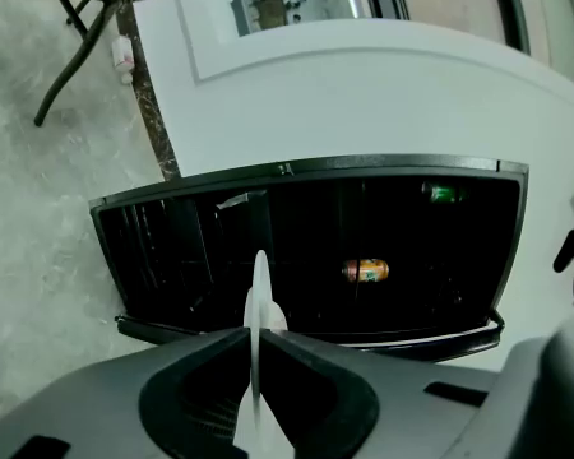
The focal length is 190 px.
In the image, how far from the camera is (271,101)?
0.542 m

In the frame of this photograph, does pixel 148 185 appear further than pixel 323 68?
No

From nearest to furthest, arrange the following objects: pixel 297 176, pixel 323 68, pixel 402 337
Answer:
pixel 297 176 → pixel 402 337 → pixel 323 68

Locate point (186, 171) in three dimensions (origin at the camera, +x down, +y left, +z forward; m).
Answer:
(-0.233, 0.381, 0.670)

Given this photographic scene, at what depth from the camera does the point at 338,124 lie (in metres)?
0.565

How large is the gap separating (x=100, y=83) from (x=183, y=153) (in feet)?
1.276

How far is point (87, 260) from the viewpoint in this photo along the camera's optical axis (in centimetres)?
35.0

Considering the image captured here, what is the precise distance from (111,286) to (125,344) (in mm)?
212

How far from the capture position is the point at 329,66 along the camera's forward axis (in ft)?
1.590

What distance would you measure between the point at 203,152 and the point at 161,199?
378 millimetres

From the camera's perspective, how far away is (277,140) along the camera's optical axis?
60.2 cm

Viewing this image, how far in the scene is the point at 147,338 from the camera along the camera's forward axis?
1.275ft

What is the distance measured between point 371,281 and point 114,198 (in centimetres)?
69.0

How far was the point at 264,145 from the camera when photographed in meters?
0.612

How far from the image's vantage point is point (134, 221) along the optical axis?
0.424m

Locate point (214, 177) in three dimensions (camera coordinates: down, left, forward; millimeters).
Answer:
(-90, 120, 309)

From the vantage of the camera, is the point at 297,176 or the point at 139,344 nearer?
the point at 297,176

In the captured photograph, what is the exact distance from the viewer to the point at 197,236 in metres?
0.532

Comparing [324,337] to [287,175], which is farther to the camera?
[324,337]

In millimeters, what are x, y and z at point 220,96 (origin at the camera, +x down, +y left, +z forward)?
(-439, 199, 534)

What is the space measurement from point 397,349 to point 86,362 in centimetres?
78.3

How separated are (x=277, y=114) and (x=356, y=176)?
405mm

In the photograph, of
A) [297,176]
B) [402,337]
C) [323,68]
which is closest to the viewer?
[297,176]
